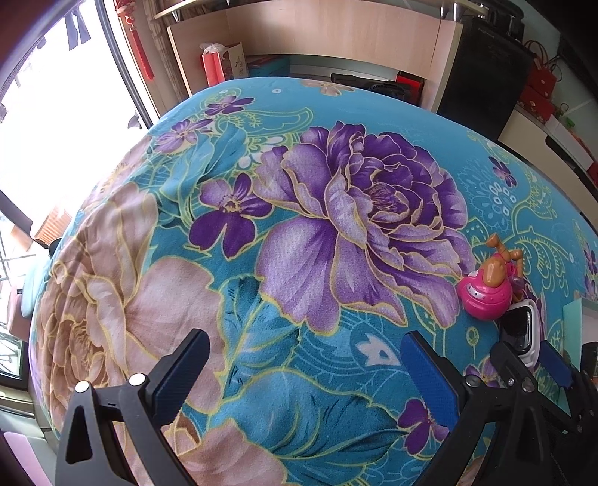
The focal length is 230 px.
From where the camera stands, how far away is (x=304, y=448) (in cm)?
10.2

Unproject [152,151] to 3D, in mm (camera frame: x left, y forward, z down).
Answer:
(180, 206, -134)

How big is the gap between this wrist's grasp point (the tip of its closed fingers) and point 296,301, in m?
0.016

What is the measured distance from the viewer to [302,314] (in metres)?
0.138

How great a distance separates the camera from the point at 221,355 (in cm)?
12.7

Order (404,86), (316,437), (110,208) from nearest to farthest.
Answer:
(316,437) < (110,208) < (404,86)

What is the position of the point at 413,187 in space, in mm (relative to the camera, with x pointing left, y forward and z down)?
(-97, 179, -68)

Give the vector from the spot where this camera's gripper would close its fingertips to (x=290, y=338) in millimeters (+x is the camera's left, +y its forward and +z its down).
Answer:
(8, 1, 10)

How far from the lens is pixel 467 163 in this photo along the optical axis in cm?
19.0

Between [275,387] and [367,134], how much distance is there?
0.242m

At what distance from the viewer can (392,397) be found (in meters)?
0.114

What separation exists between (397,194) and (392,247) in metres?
0.053

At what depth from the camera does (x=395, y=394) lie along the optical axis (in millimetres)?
114

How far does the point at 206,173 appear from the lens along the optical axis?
18.3 centimetres

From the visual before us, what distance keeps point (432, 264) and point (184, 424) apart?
0.206m

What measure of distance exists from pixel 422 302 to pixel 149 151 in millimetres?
319

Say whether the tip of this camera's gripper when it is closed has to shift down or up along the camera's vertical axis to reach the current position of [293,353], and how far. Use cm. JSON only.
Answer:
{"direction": "down", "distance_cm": 1.8}

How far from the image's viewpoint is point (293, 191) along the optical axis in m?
0.177

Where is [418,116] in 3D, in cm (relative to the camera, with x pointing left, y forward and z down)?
(-15.1, 22.8, -19.3)

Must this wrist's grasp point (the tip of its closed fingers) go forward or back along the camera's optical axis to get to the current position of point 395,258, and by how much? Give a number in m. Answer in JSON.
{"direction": "forward", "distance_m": 0.022}

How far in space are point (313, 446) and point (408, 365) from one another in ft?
0.240

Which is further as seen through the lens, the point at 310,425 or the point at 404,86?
the point at 404,86

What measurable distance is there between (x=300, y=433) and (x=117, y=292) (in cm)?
17.1

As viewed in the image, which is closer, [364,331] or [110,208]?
[364,331]

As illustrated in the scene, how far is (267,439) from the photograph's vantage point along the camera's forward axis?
0.105 meters

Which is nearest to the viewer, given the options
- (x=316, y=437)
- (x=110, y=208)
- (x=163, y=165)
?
(x=316, y=437)

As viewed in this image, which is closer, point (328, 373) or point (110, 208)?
point (328, 373)
